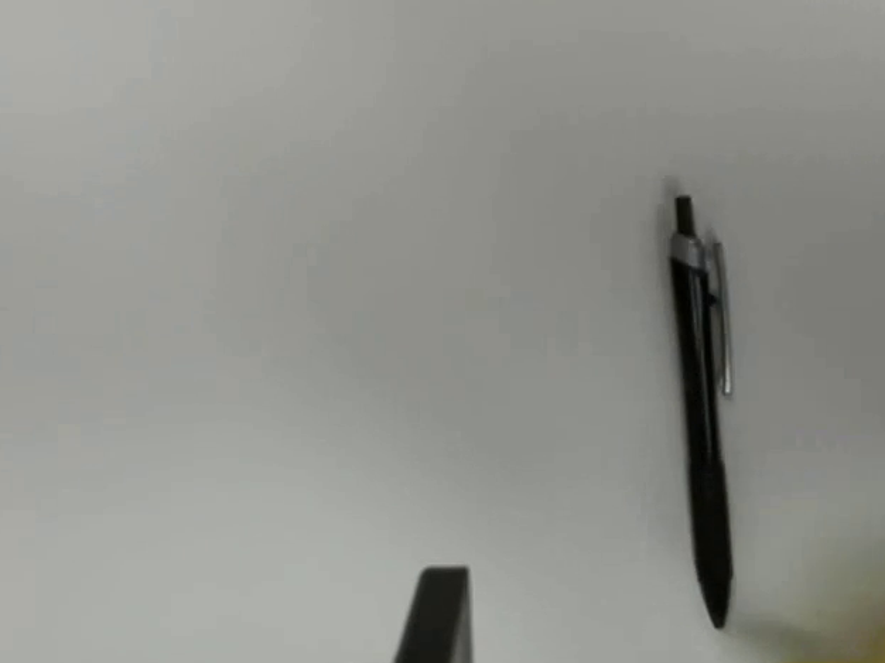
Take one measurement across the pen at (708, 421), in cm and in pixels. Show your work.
True span ≈ 13.8 cm
Endpoints: (692, 202), (723, 624)
Apparent span = √((723 - 692)² + (624 - 202)²) = 423 px
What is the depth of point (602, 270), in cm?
31.4
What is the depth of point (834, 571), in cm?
33.7
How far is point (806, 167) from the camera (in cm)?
28.9
